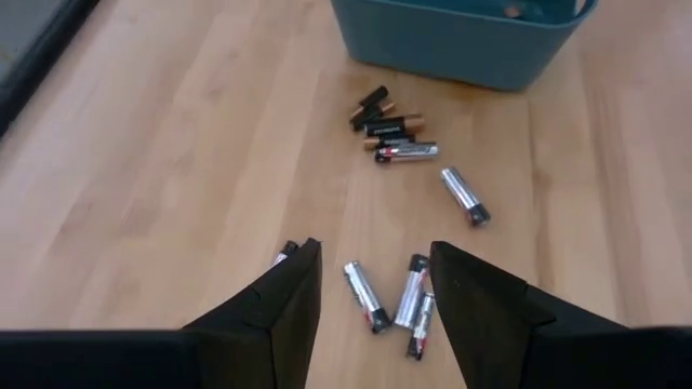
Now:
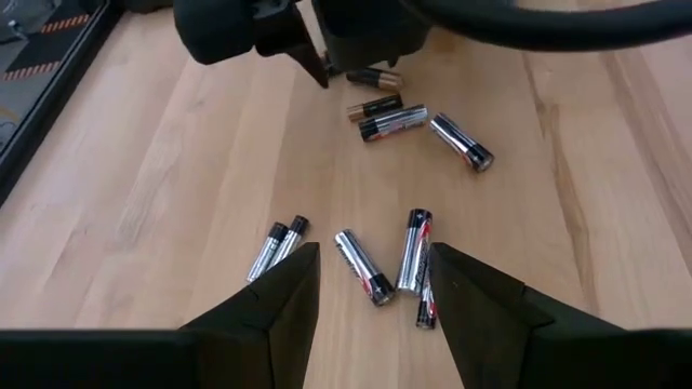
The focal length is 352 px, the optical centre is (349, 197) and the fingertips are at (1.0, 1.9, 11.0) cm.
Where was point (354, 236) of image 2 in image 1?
[361, 268]
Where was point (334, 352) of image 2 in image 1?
[333, 369]
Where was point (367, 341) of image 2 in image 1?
[362, 364]
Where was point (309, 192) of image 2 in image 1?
[322, 217]
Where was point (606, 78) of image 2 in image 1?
[592, 159]
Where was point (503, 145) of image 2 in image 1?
[499, 207]
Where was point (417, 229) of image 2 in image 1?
[418, 274]
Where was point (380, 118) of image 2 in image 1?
[392, 147]
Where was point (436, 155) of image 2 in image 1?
[441, 202]
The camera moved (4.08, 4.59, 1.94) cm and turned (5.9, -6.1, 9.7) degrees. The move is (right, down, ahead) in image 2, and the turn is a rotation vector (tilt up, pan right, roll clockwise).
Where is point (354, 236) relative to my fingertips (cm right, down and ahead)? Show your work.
In image 1: (361, 268)
Lens distortion: small
Without the rotation = (361, 268) rotated by (-5.9, 6.1, -9.7) degrees = (415, 301)
Shift in y = 301 - 236 = 65 px
Pixels from centre = 301 - 197 = 104 px
Depth = (focal length × move down - pixels from centre × move ahead) / shift = (352 × 4.59 - 104 × 1.94) / 65 = (1615.68 - 201.76) / 65 = 1413.92 / 65 = 21.8 cm
Right of the camera = (x - centre x) × depth / focal length = (354 - 349) × 21.8 / 352 = 0.3 cm
Down from the camera = (y - centre y) × depth / focal length = (236 - 197) × 21.8 / 352 = 2.4 cm
From the fingertips = (right, down, depth) - fingertips = (0.3, 2.4, 21.8) - (1.0, 1.9, 11.0) = (-0.7, 0.5, 10.8) cm
Would the fingertips close on that exact spot? no
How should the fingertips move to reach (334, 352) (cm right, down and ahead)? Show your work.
In image 1: (333, 369)
Lens distortion: small
Without the rotation = (333, 369) rotated by (-5.9, 6.1, -9.7) degrees = (405, 414)
Shift in x = 405 - 334 = 71 px
Pixels from centre = 405 - 349 = 56 px
Depth = (focal length × move right - pixels from centre × move ahead) / shift = (352 × 4.08 - 56 × 1.94) / 71 = (1436.16 - 108.64) / 71 = 1327.52 / 71 = 18.7 cm
Right of the camera = (x - centre x) × depth / focal length = (334 - 349) × 18.7 / 352 = -0.8 cm
Down from the camera = (y - centre y) × depth / focal length = (352 - 197) × 18.7 / 352 = 8.2 cm
From the fingertips = (right, down, depth) - fingertips = (-0.8, 8.2, 18.7) - (1.0, 1.9, 11.0) = (-1.8, 6.3, 7.7) cm
Would the fingertips close on that exact spot? no
